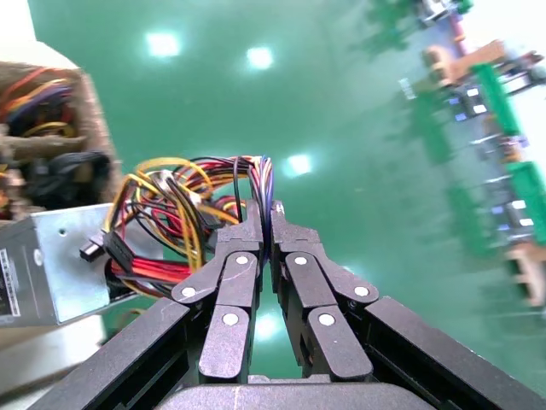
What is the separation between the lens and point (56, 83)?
393mm

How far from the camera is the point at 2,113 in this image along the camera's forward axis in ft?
1.216

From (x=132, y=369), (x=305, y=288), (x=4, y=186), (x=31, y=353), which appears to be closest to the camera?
(x=132, y=369)

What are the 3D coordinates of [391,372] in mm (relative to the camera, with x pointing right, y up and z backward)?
(29, -41, -93)

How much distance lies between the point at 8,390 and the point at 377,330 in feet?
1.621

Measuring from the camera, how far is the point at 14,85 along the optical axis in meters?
0.374

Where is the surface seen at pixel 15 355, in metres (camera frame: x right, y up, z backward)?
(-0.312, -0.183, -0.420)

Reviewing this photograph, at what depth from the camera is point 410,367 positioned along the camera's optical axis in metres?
0.088

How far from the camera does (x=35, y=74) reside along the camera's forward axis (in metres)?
0.381

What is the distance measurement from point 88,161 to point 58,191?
0.147ft

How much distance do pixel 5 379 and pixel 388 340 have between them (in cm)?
49.6

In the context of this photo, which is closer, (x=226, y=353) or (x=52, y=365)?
(x=226, y=353)

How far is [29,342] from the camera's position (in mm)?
432

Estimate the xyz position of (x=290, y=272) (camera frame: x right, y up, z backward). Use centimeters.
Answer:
(0.5, -1.9, -10.7)

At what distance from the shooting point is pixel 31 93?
15.05 inches

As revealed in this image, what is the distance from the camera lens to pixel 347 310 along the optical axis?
3.92 inches

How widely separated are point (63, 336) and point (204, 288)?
0.468 metres

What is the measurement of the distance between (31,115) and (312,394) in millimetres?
440

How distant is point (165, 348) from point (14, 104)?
16.12 inches

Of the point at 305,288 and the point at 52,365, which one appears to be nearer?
the point at 305,288

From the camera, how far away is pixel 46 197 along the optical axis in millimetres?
375

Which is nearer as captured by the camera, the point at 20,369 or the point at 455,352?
the point at 455,352

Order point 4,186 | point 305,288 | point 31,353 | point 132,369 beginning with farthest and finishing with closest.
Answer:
point 31,353 → point 4,186 → point 305,288 → point 132,369
